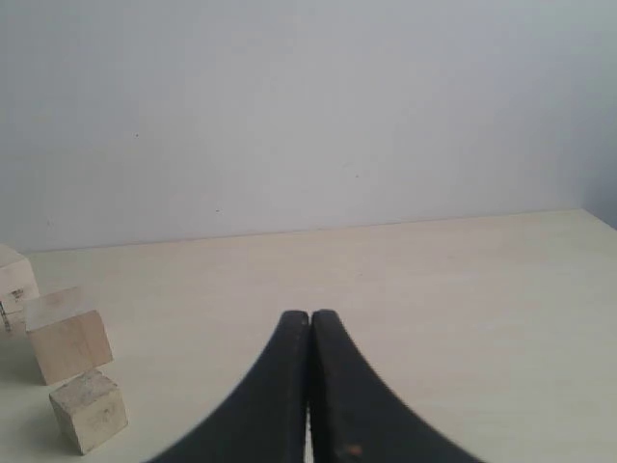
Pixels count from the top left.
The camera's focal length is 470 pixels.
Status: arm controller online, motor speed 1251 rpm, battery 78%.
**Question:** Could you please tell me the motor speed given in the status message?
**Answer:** 1251 rpm

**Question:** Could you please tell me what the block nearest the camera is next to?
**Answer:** It is next to another wood-coloured block, which is just behind it.

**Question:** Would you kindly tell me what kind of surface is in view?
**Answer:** It is a flat, pale beige surface that looks like a light wood tabletop.

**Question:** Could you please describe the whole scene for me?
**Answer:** A few plain, wood-coloured blocks sit at the left side of a pale, mostly empty surface, with a plain light wall behind it. The dark, pointed fingers of a gripper reach in from the bottom of the view.

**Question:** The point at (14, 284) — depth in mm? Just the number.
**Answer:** 544

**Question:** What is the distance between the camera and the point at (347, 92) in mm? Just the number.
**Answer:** 610

